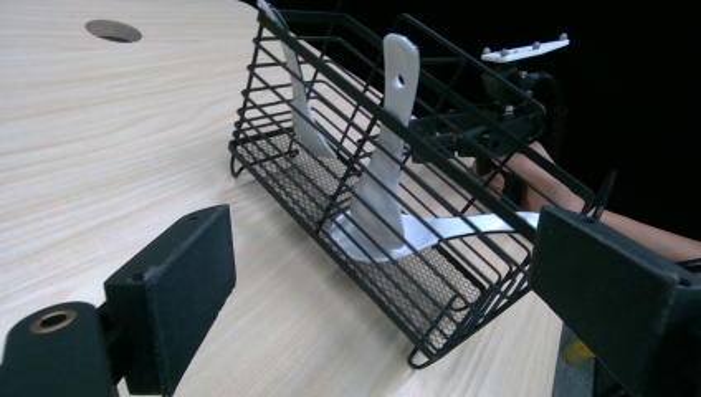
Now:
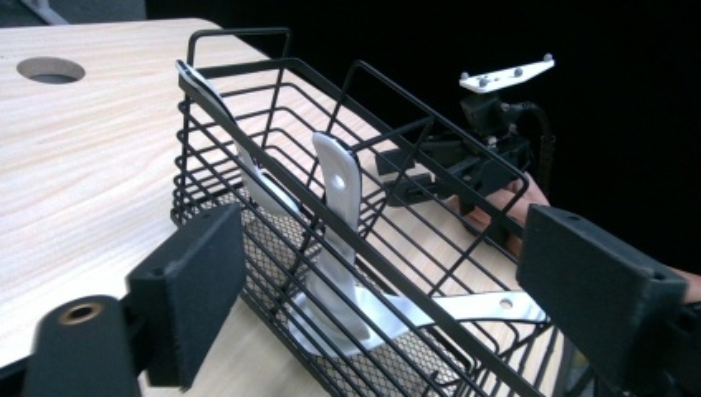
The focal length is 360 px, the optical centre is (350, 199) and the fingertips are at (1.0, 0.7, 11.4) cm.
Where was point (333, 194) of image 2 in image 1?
[392, 95]
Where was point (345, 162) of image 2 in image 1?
[409, 56]
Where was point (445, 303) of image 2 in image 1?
[470, 219]
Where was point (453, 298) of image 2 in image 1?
[476, 217]
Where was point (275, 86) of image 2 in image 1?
[325, 39]
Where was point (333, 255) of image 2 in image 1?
[385, 153]
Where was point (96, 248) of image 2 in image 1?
[162, 173]
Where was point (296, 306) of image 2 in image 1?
[338, 224]
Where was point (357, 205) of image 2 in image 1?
[411, 107]
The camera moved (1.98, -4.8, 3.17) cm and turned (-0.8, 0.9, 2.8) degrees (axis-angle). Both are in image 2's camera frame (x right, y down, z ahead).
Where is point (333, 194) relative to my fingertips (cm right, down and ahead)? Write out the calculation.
Match in image 1: (392, 95)
Lens distortion: small
Without the rotation = (392, 95) rotated by (0.8, -0.9, -2.8) degrees = (381, 88)
Parallax in y = 88 - 194 = -106 px
Pixels from centre = 88 - 199 = -111 px
Depth = (focal length * move down - pixels from centre * move ahead) / parallax = (360 * (-4.8) - (-111) * 3.17) / (-106) = (-1728 - (-351.87)) / (-106) = -1376.13 / (-106) = 13.0 cm
Right of the camera = (x - centre x) * depth / focal length = (333 - 350) * 13.0 / 360 = -0.6 cm
Down from the camera = (y - centre y) * depth / focal length = (194 - 199) * 13.0 / 360 = -0.2 cm
From the fingertips = (right, down, depth) - fingertips = (-0.6, -0.2, 13.0) - (1.0, 0.7, 11.4) = (-1.6, -0.9, 1.6) cm
Between the fingers? no
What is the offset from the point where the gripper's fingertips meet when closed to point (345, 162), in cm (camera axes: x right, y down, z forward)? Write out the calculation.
Match in image 1: (409, 56)
Lens distortion: small
Without the rotation = (409, 56) rotated by (0.8, -0.9, -2.8) degrees = (396, 48)
Parallax in y = 48 - 162 = -114 px
Pixels from centre = 48 - 199 = -151 px
Depth = (focal length * move down - pixels from centre * move ahead) / parallax = (360 * (-4.8) - (-151) * 3.17) / (-114) = (-1728 - (-478.67)) / (-114) = -1249.33 / (-114) = 11.0 cm
Right of the camera = (x - centre x) * depth / focal length = (345 - 350) * 11.0 / 360 = -0.2 cm
Down from the camera = (y - centre y) * depth / focal length = (162 - 199) * 11.0 / 360 = -1.1 cm
From the fingertips = (right, down, depth) - fingertips = (-0.2, -1.1, 11.0) - (1.0, 0.7, 11.4) = (-1.2, -1.8, -0.4) cm
Between the fingers? no
